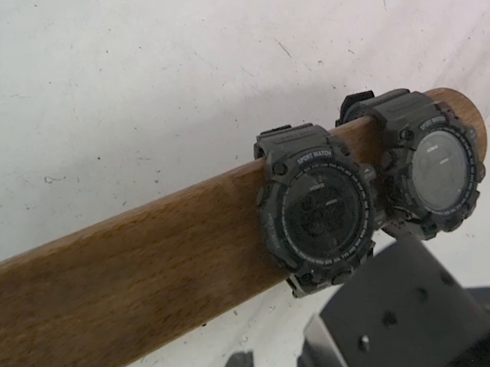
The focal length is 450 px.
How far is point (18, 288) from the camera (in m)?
0.150
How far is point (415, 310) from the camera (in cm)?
8.7
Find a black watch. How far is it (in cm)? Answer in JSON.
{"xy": [317, 204], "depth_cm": 17.8}
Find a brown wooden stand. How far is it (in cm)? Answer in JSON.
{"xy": [60, 314], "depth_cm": 15.2}
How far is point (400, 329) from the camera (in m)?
0.086
